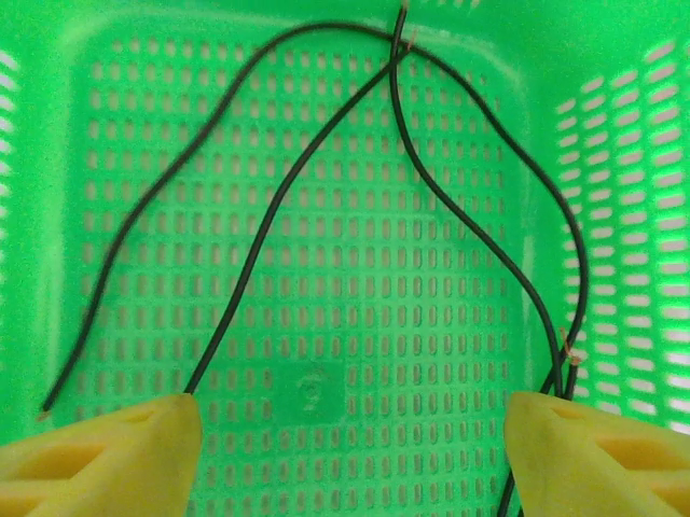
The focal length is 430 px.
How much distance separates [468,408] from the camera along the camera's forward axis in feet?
0.569

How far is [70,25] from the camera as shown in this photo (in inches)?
5.99

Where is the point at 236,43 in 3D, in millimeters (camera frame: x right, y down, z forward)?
(-43, -84, 165)

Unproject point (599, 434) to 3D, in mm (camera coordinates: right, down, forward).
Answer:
(43, 30, 71)

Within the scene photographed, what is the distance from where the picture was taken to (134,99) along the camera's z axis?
159 mm

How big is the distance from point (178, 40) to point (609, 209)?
6.88 inches

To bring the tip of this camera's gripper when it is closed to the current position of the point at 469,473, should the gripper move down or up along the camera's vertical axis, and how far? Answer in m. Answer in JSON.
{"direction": "down", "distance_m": 0.053}

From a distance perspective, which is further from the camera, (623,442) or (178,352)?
(178,352)

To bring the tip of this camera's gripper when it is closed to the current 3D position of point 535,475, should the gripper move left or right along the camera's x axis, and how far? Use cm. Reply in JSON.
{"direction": "right", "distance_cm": 3.5}

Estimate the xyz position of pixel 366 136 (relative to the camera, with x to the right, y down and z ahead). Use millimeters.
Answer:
(8, -50, 173)

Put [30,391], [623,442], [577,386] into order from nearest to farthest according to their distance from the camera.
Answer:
[623,442], [30,391], [577,386]

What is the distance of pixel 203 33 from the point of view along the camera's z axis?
16.3cm

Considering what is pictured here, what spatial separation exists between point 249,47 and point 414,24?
69mm

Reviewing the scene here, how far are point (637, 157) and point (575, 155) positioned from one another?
0.025 metres

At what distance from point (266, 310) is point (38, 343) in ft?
0.256

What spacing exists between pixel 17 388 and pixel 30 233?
0.052m

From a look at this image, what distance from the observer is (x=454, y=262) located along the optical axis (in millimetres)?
176

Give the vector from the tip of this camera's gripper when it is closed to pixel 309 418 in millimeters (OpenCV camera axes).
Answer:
(-15, 27, 70)

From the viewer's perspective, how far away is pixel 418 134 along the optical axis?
0.176 m

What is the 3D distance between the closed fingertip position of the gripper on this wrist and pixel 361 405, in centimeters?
7.7

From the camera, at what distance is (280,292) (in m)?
0.164

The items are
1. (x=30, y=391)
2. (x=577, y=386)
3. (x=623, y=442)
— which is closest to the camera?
(x=623, y=442)

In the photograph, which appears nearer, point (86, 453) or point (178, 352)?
point (86, 453)

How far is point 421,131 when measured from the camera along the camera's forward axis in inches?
6.94

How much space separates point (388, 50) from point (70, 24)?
12.0 centimetres

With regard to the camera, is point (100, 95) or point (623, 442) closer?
point (623, 442)

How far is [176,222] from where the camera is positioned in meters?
0.159
